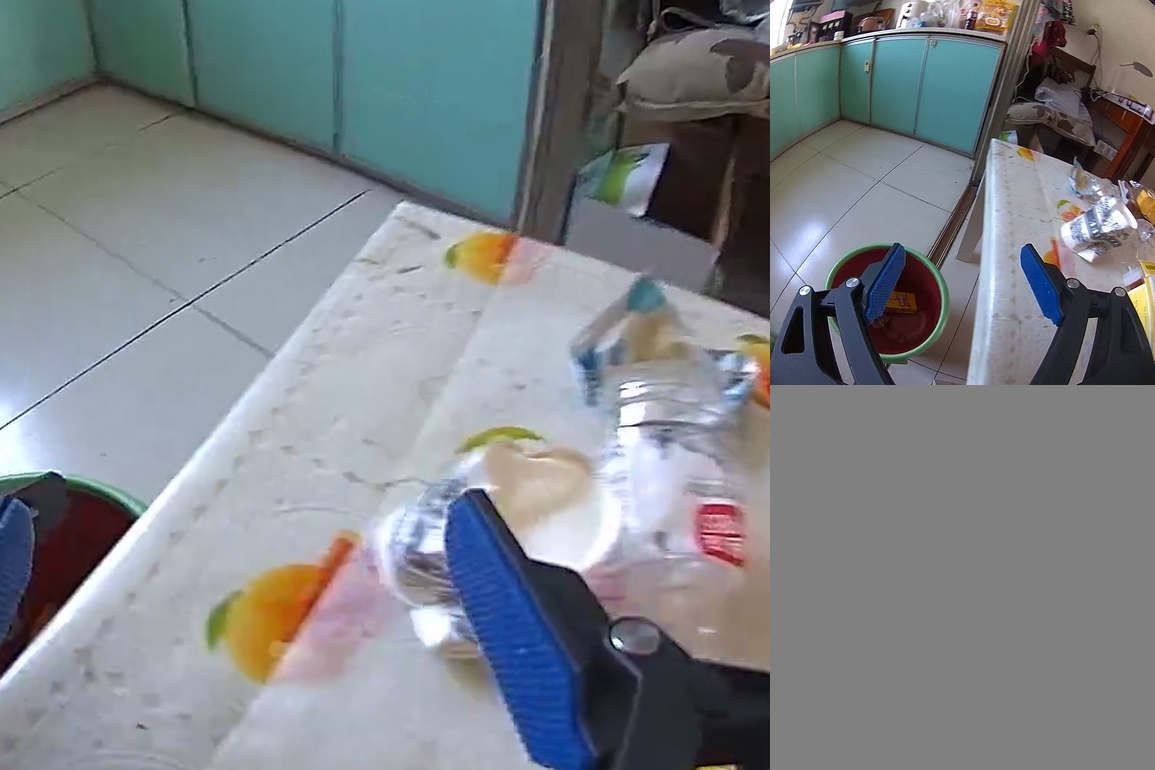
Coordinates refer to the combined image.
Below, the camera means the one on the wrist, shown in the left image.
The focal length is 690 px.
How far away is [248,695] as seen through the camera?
0.221m

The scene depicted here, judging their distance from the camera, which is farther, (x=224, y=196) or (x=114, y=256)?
(x=224, y=196)

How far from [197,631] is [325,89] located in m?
1.163

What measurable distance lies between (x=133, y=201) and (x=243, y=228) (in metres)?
0.248

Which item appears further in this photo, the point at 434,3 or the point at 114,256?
the point at 114,256

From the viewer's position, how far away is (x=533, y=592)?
95 millimetres

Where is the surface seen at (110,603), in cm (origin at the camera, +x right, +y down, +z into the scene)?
(-10.0, 8.6, 23.8)

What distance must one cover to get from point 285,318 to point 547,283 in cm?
68.2

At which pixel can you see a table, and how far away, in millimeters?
[135,695], 215 millimeters

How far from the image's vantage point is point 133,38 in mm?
1437

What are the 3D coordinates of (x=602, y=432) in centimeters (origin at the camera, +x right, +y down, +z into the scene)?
(10.3, 2.3, 31.3)

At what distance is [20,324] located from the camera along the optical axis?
38.15 inches

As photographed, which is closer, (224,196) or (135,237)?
(135,237)

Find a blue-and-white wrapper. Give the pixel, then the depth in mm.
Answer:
[638, 337], 323 mm

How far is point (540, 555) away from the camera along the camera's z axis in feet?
0.619

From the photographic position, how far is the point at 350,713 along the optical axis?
0.722 ft

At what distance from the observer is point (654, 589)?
20.9 centimetres

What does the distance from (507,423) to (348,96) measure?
1.030 meters

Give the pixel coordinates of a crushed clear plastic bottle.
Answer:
(672, 471)

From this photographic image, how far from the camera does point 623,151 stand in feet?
3.029
